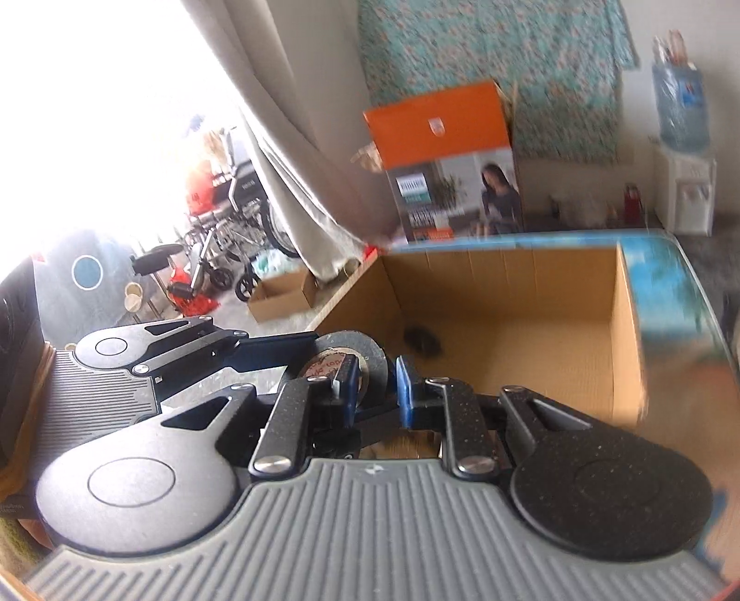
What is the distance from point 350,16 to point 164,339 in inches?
77.18

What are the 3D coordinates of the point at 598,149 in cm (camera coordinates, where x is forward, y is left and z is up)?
(130.2, -106.2, 63.7)

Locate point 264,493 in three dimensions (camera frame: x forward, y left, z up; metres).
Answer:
(0.048, 0.018, -0.035)

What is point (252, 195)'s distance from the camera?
1759 millimetres

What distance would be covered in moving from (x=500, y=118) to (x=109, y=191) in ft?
7.387

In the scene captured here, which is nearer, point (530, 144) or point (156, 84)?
point (530, 144)

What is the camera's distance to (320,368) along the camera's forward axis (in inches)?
6.56

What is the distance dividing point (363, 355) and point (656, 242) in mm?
582

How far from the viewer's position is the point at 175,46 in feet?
5.051

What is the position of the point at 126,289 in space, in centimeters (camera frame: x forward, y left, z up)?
(185.0, 162.6, -3.8)

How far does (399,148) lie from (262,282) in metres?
1.033

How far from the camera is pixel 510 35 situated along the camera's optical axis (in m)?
1.204

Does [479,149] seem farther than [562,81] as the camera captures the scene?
No

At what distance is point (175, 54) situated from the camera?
5.227 feet

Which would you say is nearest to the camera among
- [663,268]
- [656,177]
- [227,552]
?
[227,552]

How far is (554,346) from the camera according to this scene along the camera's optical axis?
367mm

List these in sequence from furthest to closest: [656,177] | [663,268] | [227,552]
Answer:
[656,177] → [663,268] → [227,552]

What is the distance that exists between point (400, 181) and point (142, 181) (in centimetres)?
184.2

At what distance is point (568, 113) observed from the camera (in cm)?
129.0

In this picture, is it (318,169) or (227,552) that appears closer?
(227,552)

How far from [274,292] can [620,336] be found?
1.626 metres

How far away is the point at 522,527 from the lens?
1.60 inches

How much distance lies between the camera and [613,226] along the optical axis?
4.308 feet
